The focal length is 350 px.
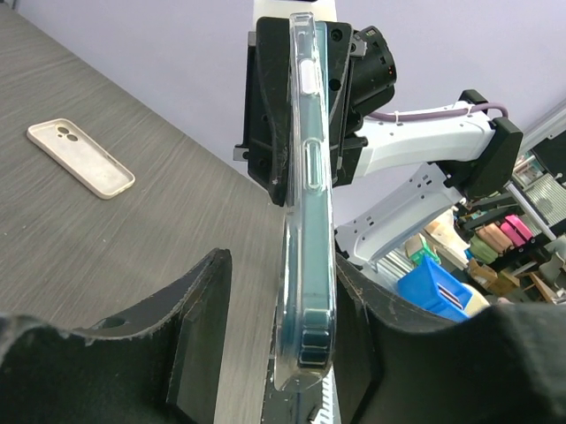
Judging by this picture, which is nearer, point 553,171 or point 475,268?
point 553,171

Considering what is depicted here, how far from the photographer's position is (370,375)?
2.91 inches

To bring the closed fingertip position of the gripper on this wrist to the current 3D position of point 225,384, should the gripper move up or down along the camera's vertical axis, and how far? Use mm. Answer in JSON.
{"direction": "down", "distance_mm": 205}

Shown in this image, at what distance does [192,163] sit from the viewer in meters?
0.72

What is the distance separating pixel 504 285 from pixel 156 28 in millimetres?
4471

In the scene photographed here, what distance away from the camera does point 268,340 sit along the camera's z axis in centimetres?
54.5

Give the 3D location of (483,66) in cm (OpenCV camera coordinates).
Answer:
(40.1, -29.6, 69.1)

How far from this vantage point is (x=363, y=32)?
29.9 centimetres

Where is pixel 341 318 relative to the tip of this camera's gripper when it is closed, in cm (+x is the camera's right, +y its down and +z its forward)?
(2.1, 1.4, -4.3)

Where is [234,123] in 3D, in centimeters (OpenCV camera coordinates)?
(-11.2, -20.7, 79.0)

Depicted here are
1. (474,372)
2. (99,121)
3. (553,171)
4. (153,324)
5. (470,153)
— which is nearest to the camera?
(474,372)

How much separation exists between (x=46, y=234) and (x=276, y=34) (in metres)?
0.38

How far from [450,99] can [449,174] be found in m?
0.33

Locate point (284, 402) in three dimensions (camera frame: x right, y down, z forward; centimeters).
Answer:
(0.1, 26.7, 48.9)

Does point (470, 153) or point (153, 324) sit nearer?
point (153, 324)

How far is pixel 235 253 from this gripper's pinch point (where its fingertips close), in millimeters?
488

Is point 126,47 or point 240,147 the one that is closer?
point 240,147

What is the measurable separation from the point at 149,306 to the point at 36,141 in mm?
535

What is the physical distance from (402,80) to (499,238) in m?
4.22

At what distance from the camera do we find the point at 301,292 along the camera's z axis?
0.277 feet

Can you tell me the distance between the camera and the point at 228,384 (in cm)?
45.2

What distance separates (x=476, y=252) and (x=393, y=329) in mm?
4802

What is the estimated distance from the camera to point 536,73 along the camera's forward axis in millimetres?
690

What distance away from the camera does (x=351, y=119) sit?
33.6cm

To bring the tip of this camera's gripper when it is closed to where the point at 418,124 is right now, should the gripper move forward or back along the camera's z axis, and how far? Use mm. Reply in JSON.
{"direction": "forward", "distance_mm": 248}

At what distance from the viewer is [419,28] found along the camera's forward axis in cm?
66.3

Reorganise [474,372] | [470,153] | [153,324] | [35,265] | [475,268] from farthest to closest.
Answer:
[475,268], [470,153], [35,265], [153,324], [474,372]
